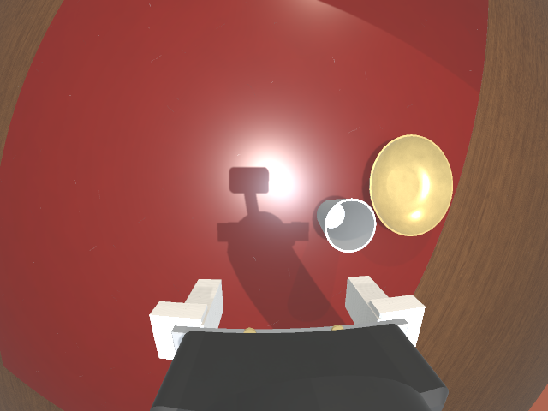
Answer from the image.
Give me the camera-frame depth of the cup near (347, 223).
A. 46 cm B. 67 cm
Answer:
A
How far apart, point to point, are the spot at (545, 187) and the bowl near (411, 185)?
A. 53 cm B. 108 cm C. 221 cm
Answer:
C
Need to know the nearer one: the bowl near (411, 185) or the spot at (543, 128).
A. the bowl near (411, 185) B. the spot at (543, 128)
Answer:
A
